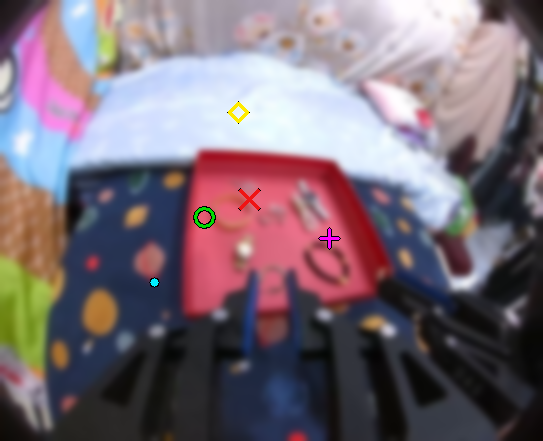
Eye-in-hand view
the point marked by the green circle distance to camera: 276 mm.
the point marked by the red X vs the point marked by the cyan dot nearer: The point marked by the cyan dot.
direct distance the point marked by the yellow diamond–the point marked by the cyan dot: 394 mm.
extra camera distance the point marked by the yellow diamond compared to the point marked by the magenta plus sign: 128 mm.
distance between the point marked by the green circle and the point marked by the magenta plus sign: 183 mm.
